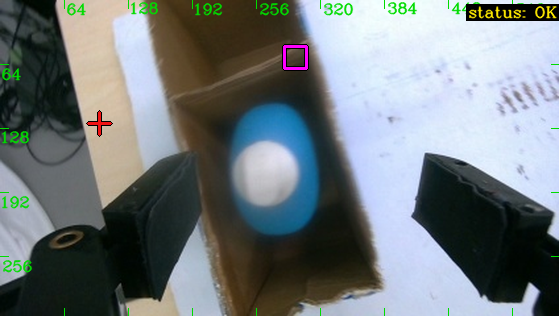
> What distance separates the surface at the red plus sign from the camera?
39.2 centimeters
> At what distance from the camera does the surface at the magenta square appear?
17.9 centimeters
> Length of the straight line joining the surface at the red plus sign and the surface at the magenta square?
33.5 centimeters
